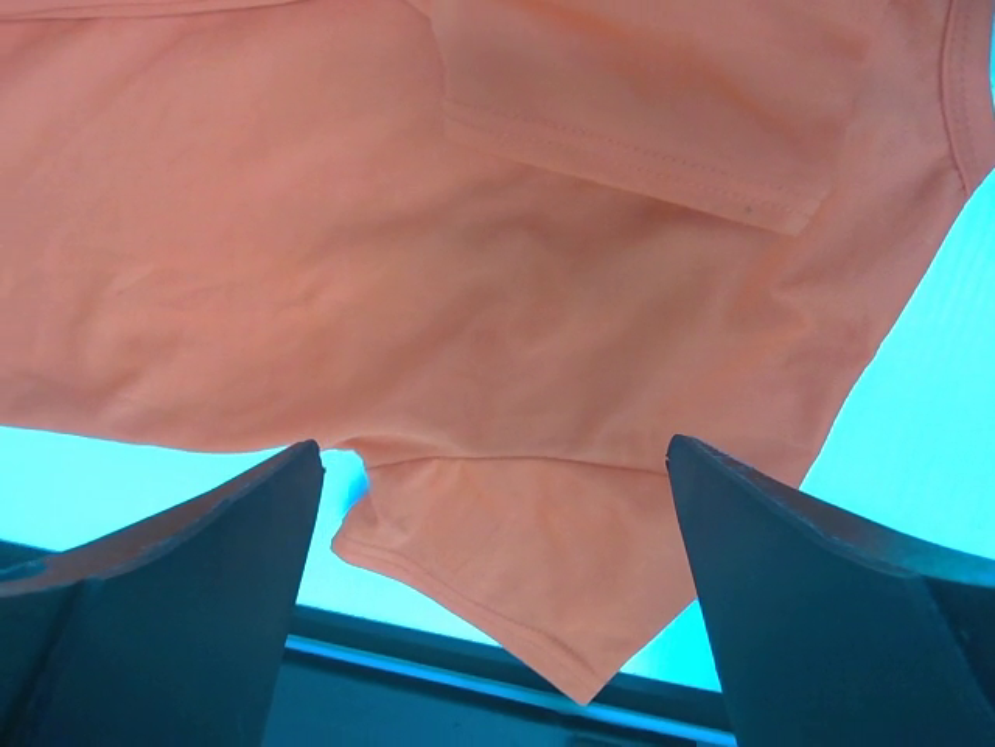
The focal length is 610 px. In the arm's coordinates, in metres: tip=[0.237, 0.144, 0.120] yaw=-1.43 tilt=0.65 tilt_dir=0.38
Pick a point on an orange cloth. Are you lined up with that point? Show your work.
Orange cloth: at (485, 245)
Where the gripper would land if it went straight down: (543, 360)
Offset right in the image ≈ -0.024 m
Offset up in the image ≈ 0.047 m
Image right, in the arm's axes = (cos(yaw), sin(yaw)) = (cos(-1.43), sin(-1.43)) = (0.140, -0.990)
Image up, in the arm's axes = (-sin(yaw), cos(yaw)) = (0.990, 0.140)
Move = offset right × image right + offset up × image up = -0.024 × (0.140, -0.990) + 0.047 × (0.990, 0.140) = (0.043, 0.030) m
Goal = tip + move = (0.237, 0.144) + (0.043, 0.030) = (0.280, 0.174) m
Length of the move = √(0.043² + 0.030²) = 0.052 m
Lined up (within 0.02 m)? 0.052 ≥ 0.02, so no
